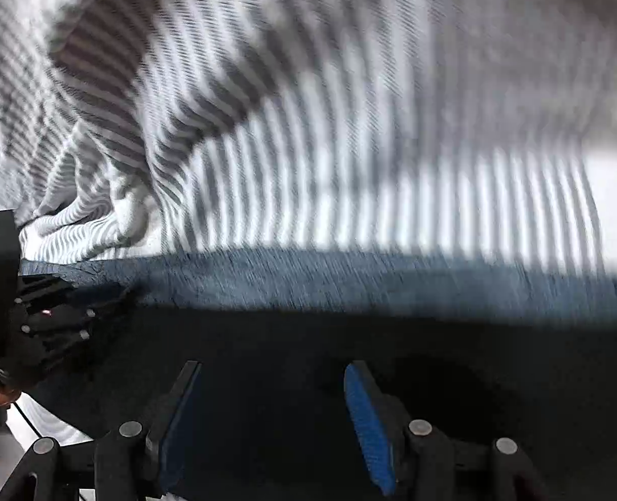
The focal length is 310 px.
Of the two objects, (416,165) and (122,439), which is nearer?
(122,439)

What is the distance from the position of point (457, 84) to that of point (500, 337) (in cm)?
13.2

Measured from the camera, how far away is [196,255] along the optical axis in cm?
23.6

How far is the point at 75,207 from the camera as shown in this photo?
0.288 meters

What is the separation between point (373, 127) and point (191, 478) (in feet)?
0.859

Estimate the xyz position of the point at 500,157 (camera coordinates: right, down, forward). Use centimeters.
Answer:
(11.2, -5.8, 15.2)

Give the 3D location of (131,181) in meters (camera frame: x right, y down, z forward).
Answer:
(-0.147, -0.063, 0.230)

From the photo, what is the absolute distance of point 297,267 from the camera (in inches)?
7.86

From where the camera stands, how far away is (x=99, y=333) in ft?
0.833

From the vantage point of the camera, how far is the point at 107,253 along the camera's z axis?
28.4cm

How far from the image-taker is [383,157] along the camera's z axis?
16.8cm

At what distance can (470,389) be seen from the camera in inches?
5.47

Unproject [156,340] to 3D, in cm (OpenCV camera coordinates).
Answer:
(-12.2, 7.1, 22.3)

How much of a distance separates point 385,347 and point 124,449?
0.140 metres

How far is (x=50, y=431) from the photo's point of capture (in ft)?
0.830

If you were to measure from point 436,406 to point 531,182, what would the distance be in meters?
0.144

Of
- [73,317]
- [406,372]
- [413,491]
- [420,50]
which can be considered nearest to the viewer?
[413,491]

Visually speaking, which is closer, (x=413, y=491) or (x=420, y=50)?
(x=413, y=491)

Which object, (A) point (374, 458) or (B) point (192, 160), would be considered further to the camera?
(B) point (192, 160)

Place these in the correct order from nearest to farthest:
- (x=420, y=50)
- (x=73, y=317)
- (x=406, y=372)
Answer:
(x=420, y=50) < (x=406, y=372) < (x=73, y=317)

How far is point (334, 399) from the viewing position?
0.161m

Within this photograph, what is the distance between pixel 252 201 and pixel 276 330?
0.088 meters

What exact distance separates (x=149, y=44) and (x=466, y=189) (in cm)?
20.0
